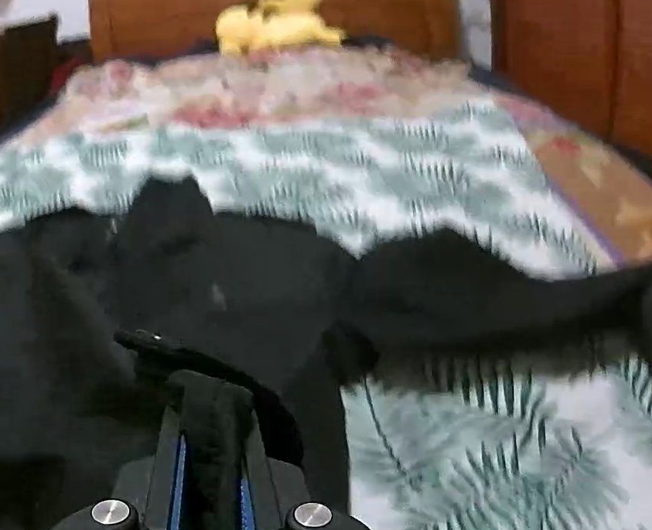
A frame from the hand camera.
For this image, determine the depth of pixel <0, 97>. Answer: 1134 mm, roughly.
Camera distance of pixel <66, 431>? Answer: It's 250 mm away.
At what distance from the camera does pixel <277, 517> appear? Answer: 73 mm, roughly.
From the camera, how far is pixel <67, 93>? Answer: The camera is 1382 mm from pixel <67, 93>.
